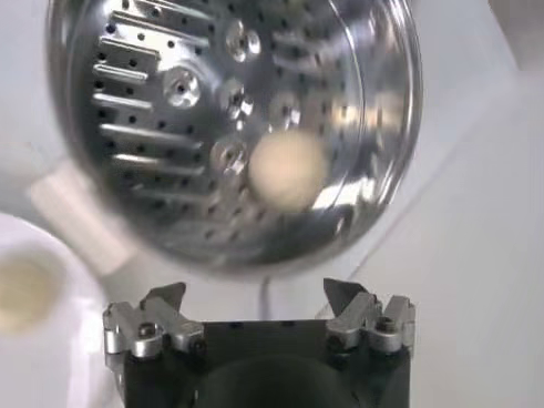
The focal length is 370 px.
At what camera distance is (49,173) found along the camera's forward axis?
0.233 m

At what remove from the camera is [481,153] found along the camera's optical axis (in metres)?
0.685

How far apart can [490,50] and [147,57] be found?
2.109ft

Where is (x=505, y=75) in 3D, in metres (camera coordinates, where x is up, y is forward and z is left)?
(0.235, 0.703, -0.429)

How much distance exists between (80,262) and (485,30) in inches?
29.79

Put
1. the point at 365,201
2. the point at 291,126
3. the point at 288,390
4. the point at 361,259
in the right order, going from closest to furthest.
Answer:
the point at 288,390 < the point at 365,201 < the point at 291,126 < the point at 361,259

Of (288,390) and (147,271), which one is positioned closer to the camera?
(288,390)

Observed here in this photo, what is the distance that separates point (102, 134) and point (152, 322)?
196 millimetres

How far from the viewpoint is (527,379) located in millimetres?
755

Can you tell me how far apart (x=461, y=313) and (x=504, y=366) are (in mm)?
170

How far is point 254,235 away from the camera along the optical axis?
1.151ft

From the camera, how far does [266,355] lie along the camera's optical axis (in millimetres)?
139

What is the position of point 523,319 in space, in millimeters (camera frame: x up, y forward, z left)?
(-229, 746, -495)

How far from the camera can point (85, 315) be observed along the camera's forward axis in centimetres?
40.8

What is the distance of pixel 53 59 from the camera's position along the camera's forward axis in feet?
0.687

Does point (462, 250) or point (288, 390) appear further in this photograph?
point (462, 250)

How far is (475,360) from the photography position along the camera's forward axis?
700mm

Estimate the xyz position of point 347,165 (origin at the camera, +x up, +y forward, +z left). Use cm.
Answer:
(3.8, 36.9, -7.4)

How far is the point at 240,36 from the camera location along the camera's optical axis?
33.7cm

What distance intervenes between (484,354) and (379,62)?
24.60 inches

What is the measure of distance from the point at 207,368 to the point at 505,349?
31.36 inches

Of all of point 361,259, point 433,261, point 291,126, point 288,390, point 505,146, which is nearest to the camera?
point 288,390

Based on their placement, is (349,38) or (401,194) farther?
(401,194)
